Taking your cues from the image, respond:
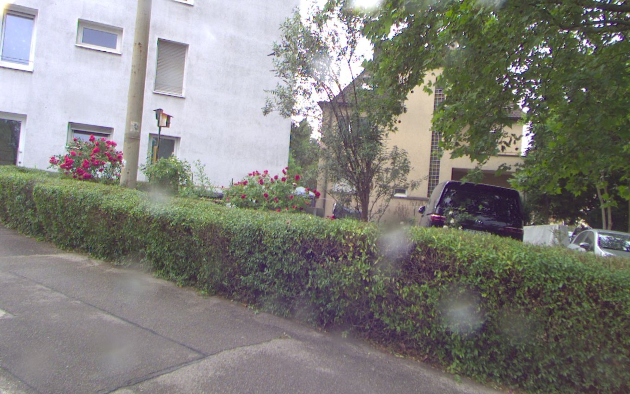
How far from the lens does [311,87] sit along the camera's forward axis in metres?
6.83

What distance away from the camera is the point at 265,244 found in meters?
5.02

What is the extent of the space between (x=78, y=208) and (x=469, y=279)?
590 centimetres

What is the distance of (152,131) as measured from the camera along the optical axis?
45.2 ft

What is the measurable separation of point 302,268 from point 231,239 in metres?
0.93

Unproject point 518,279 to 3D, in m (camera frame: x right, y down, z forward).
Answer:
(1.54, 0.60, 3.65)

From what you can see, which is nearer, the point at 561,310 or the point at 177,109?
the point at 561,310

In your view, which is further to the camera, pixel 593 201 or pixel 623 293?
pixel 593 201

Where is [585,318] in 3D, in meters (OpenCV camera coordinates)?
(1.93, 0.83, 3.44)

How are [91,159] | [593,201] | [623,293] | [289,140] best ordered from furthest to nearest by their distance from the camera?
[593,201], [289,140], [91,159], [623,293]

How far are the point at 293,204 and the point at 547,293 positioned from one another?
4547mm

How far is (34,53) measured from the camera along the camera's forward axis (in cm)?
1262

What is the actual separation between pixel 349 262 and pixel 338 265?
0.32m

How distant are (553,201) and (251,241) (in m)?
21.2

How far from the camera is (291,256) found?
489 cm

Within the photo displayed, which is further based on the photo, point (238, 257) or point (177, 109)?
point (177, 109)

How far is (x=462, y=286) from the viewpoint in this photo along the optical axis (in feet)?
13.0

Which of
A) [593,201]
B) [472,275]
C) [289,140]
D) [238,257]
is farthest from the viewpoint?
[593,201]

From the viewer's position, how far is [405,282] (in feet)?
13.9

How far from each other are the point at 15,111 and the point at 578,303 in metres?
13.5

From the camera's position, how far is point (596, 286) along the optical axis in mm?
3340

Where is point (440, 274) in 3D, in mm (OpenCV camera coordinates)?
(1056, 626, 4033)

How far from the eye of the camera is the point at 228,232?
539cm
